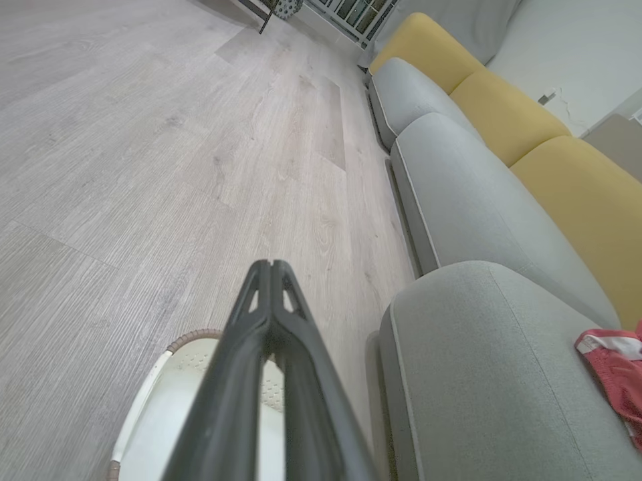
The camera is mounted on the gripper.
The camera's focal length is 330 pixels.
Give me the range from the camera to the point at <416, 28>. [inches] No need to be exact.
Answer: Close to 99 in.
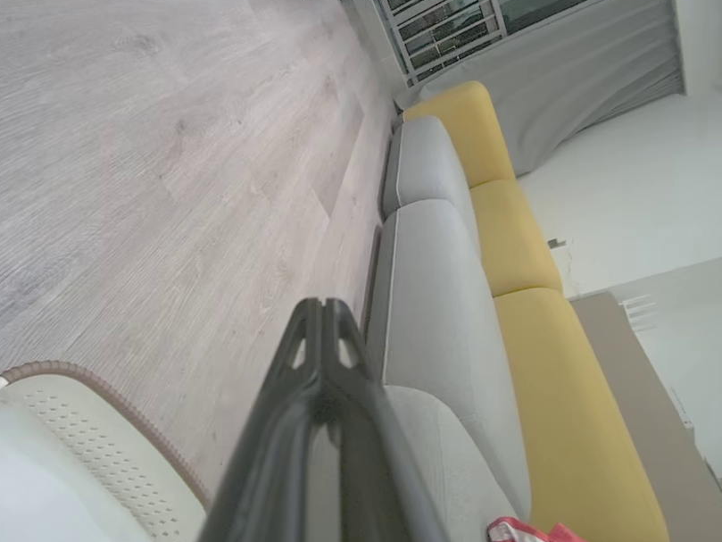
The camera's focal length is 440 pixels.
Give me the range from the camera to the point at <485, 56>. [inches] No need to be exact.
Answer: Close to 134 in.
